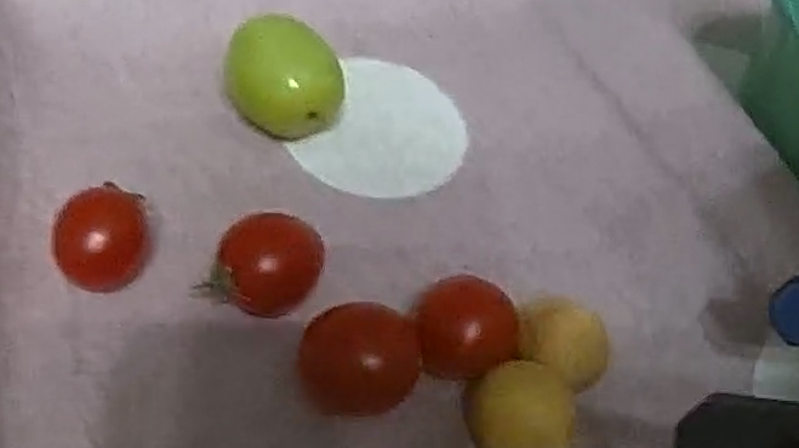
Prompt: Would the small green fruit seen at (279, 72) be narrow enough to fit between fingers spread 0.057 meters apart?
Response: yes

Prompt: Must the small green fruit seen at (279, 72) go left or right to be in the horizontal centre of the picture?
Response: right

